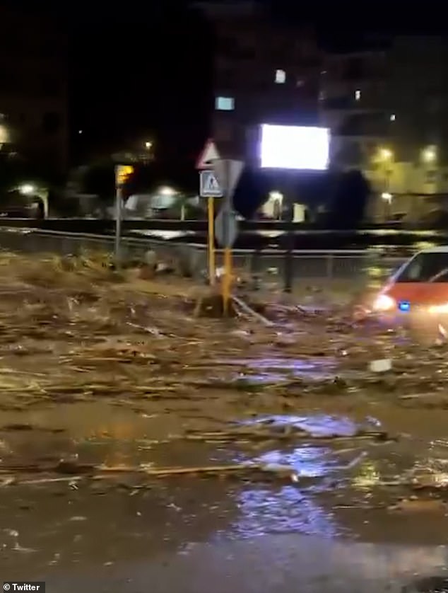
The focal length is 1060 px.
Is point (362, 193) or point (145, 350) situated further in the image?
point (362, 193)

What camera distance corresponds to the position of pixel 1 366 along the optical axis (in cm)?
1170

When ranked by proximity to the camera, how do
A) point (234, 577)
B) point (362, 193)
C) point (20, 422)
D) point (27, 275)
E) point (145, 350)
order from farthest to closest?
point (362, 193) → point (27, 275) → point (145, 350) → point (20, 422) → point (234, 577)

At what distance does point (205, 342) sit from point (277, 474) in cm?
670

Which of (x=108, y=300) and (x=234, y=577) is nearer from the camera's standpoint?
(x=234, y=577)

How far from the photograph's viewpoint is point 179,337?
14.4 m

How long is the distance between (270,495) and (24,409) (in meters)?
3.45

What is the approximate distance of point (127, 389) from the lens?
1052cm

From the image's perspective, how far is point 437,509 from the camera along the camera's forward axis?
6488 mm

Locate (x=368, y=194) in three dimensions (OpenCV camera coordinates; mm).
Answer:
(9402, -6644, 69062)

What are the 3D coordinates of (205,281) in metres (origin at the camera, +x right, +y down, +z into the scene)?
(-0.41, -0.32, 23.22)

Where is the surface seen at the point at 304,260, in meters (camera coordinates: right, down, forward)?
(2.08, -0.92, 27.28)

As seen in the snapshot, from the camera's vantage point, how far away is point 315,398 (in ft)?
33.7

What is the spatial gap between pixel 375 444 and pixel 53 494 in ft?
9.18

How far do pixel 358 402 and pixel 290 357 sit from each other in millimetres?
2888

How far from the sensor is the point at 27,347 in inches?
526

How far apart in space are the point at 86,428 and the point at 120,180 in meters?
18.6

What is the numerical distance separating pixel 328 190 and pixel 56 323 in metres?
51.5

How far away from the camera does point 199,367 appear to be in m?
11.9

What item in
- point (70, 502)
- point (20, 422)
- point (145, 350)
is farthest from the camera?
point (145, 350)

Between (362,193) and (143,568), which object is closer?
(143,568)

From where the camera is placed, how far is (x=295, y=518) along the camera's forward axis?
248 inches

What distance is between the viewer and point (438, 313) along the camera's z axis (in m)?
16.1
